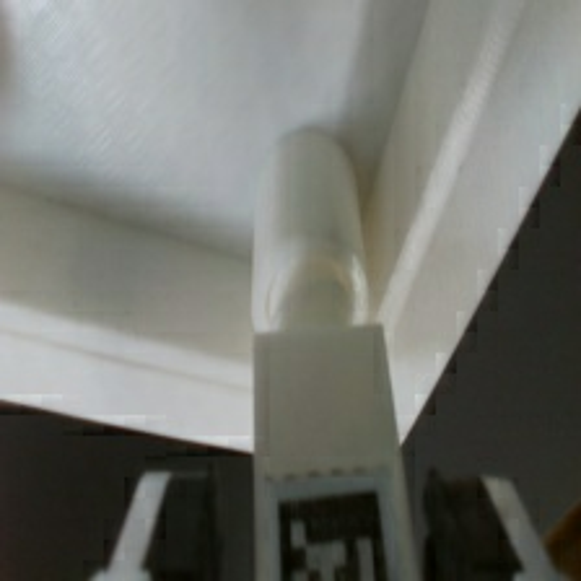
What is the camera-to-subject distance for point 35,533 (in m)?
0.23

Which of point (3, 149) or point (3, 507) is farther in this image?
point (3, 507)

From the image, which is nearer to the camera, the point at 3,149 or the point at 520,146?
the point at 520,146

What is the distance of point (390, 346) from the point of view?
12.4cm

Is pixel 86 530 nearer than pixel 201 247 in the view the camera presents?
No

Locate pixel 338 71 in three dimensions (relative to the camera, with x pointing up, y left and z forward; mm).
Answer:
(34, -12, 114)

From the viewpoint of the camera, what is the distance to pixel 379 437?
75 millimetres

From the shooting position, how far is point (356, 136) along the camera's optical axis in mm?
123

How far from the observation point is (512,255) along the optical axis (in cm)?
14.9

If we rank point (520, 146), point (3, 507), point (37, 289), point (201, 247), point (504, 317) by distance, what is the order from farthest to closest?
1. point (3, 507)
2. point (504, 317)
3. point (201, 247)
4. point (37, 289)
5. point (520, 146)

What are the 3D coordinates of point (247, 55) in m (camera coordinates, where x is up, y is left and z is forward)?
(0.035, 0.013, 0.112)

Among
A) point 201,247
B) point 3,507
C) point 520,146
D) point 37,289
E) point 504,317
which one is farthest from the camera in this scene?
point 3,507

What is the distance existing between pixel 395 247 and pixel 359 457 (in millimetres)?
47

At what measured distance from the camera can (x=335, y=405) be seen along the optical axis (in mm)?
76

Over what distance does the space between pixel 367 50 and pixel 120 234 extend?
8.3cm

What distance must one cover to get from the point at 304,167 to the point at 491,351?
104 millimetres

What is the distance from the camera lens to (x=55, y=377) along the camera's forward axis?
0.13 metres

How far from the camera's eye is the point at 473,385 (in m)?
0.18

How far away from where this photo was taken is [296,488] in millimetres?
71

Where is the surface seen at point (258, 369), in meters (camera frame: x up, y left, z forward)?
(-0.009, 0.007, 0.079)

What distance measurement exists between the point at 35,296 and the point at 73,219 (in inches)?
0.79

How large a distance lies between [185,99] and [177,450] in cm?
10.8

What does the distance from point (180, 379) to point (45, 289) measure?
0.04 meters
